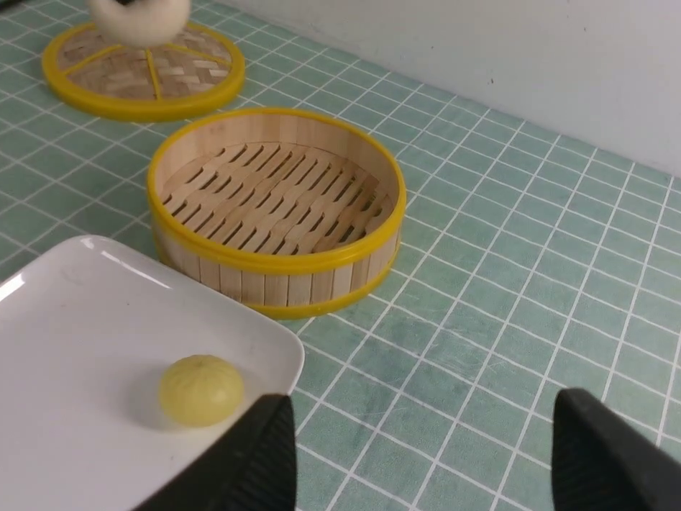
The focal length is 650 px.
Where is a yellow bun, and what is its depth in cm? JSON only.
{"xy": [201, 389], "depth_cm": 43.9}
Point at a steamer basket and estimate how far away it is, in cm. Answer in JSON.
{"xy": [275, 186], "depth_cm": 63.5}
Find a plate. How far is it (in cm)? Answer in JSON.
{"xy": [55, 443], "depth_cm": 43.5}
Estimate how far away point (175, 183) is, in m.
0.59
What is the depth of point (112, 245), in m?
0.54
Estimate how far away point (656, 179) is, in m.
0.79
